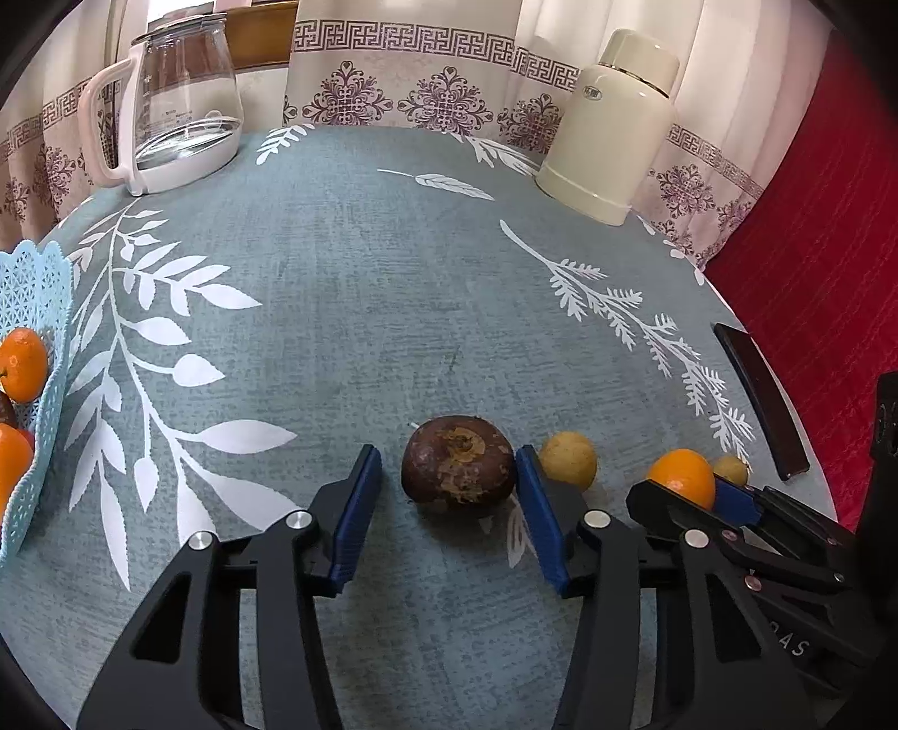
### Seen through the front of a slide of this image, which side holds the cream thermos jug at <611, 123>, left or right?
Right.

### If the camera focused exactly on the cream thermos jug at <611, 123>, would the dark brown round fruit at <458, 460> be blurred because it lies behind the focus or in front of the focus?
In front of the focus.

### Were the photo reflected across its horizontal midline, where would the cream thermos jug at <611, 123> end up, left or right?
Right.

